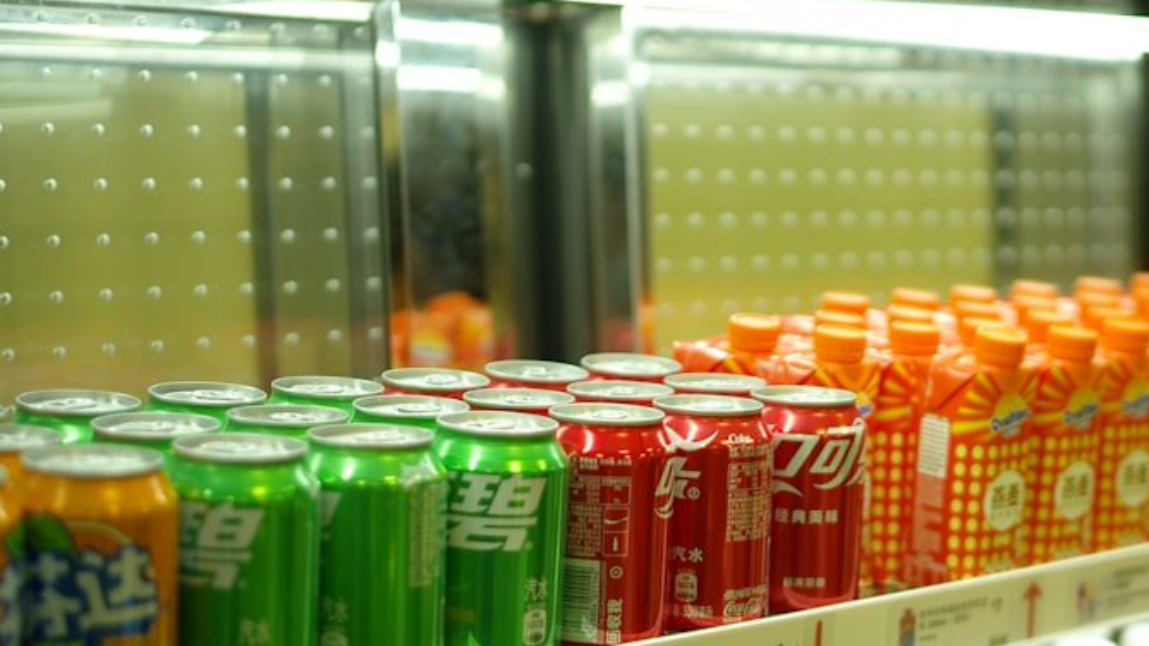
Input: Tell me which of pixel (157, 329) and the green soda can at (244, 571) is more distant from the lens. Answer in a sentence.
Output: Out of pixel (157, 329) and the green soda can at (244, 571), the one further from the camera is pixel (157, 329).
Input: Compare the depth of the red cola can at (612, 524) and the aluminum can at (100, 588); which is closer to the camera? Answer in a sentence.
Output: Of the two, the red cola can at (612, 524) and the aluminum can at (100, 588), the one nearest the camera is the aluminum can.
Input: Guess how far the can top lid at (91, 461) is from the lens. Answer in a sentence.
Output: The z-distance from the camera to the can top lid at (91, 461) is 1.13 meters.
